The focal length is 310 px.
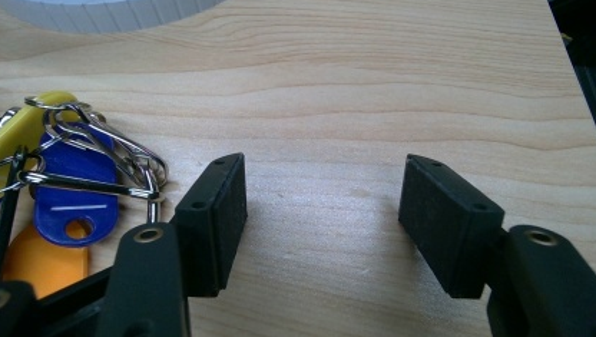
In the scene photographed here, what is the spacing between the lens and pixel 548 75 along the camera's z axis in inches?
5.55

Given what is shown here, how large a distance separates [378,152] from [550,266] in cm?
7.1

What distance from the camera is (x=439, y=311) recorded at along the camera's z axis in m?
0.09

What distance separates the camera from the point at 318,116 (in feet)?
0.42

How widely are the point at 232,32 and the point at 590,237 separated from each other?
16.7cm

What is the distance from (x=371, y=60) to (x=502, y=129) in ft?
0.20

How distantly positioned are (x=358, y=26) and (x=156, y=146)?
0.11 m

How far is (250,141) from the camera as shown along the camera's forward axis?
0.12m

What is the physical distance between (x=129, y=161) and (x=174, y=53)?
2.47 inches

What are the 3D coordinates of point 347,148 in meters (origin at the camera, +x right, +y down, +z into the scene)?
(0.019, -0.008, 0.121)

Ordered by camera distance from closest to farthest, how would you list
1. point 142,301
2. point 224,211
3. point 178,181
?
point 142,301 → point 224,211 → point 178,181

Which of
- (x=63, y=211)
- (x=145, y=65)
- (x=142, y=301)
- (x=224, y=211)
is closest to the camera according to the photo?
(x=142, y=301)

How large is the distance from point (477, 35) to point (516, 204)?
9.1 centimetres

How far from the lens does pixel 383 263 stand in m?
0.10

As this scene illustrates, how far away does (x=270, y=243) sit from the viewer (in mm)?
103

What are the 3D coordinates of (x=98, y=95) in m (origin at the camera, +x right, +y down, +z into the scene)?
(-0.086, -0.032, 0.134)

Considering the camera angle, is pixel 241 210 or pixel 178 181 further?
pixel 178 181

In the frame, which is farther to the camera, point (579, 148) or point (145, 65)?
point (145, 65)

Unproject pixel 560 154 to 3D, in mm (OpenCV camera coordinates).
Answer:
(103, -6, 121)

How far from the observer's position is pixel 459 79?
0.457 feet

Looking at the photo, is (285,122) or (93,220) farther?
(285,122)

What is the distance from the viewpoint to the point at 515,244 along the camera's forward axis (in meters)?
0.06

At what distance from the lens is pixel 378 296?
0.10 m
